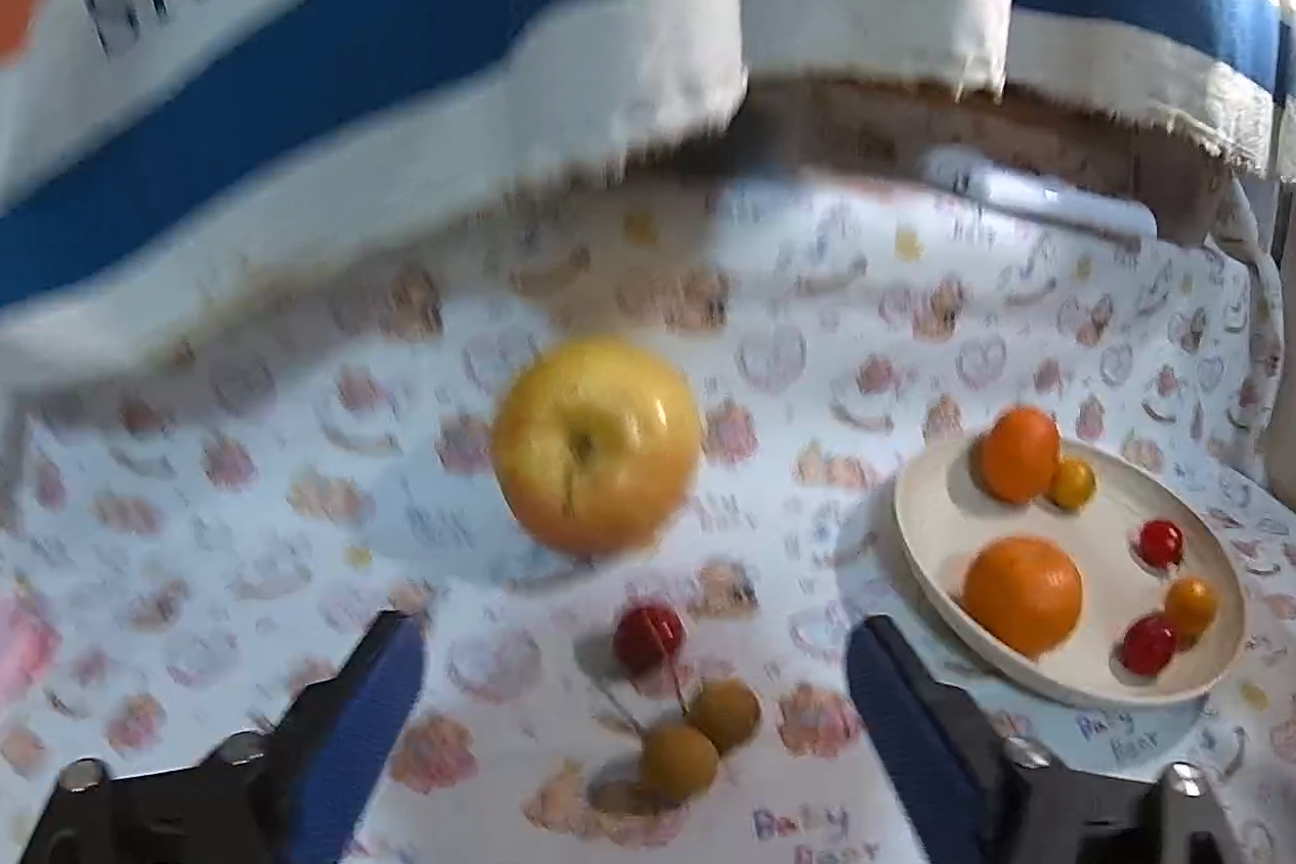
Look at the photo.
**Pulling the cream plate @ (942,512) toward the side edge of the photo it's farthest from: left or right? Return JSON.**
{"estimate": "left"}

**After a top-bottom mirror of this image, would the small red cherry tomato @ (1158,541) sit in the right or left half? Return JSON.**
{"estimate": "right"}

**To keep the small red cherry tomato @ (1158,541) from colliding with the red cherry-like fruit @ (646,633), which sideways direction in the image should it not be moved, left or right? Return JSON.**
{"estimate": "left"}

